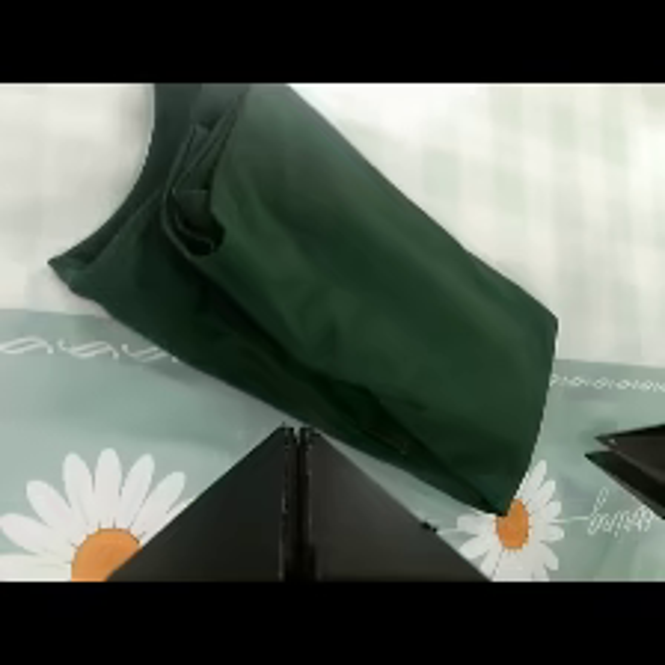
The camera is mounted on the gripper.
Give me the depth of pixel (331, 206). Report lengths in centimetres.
Approximately 44.8 centimetres.
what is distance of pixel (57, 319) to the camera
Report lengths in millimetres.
Close to 366 millimetres.
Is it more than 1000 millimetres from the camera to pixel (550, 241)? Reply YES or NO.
NO
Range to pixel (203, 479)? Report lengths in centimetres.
Estimated at 39.9 centimetres.
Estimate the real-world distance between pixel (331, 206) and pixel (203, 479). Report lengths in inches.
My estimate is 7.3 inches.
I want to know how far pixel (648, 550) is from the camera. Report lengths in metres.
It's 0.624 metres away.
